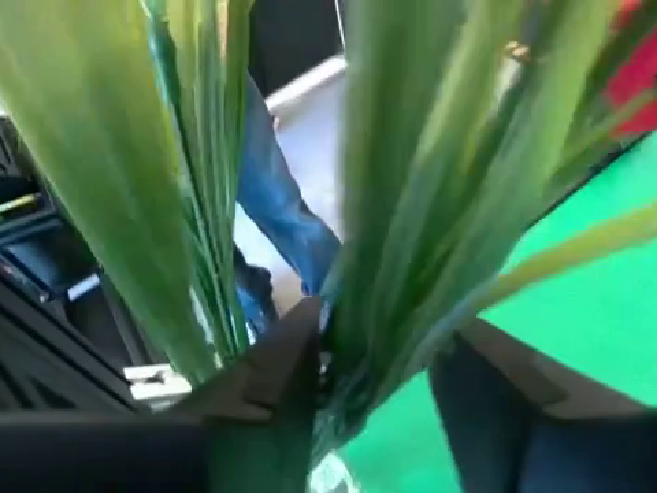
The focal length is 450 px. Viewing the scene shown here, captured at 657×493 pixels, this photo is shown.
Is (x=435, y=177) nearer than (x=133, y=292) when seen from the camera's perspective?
Yes

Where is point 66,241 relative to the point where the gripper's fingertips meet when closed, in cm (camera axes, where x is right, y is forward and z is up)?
(-23.7, 27.2, 2.3)

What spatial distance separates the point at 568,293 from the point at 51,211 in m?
0.405

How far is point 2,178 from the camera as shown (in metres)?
0.332

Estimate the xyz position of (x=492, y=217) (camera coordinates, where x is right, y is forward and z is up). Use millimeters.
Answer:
(31, 85, 6)

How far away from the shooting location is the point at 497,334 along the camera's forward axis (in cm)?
8.1

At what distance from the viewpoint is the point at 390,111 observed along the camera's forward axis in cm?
7.5

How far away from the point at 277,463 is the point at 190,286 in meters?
0.056

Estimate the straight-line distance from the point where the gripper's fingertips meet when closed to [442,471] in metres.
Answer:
0.193

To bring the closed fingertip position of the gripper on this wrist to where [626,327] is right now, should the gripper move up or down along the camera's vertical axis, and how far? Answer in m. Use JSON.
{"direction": "down", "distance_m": 0.035}

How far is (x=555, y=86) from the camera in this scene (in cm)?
7.7

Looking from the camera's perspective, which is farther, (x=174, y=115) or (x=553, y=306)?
(x=553, y=306)

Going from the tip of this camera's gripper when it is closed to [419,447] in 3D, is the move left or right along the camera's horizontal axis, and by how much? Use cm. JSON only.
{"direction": "right", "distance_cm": 4.6}

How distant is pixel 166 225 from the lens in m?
0.100

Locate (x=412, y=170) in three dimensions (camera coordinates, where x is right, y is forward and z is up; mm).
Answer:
(15, 78, 13)

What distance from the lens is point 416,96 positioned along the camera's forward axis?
0.073 meters

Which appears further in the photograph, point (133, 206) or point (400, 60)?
point (133, 206)

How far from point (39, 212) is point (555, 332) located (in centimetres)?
39.9

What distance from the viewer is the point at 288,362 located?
0.071m

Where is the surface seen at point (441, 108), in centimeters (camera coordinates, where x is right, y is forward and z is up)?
(1.9, 7.4, 2.3)

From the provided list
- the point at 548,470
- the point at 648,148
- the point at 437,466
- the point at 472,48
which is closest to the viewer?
the point at 548,470

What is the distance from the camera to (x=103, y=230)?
0.099 meters

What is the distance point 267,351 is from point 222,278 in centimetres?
3.2

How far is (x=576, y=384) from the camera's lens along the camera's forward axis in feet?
0.210

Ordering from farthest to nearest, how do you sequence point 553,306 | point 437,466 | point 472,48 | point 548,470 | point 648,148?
point 648,148 > point 553,306 > point 437,466 > point 472,48 > point 548,470

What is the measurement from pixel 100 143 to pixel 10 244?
0.319m

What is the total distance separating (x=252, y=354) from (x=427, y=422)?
9.19 inches
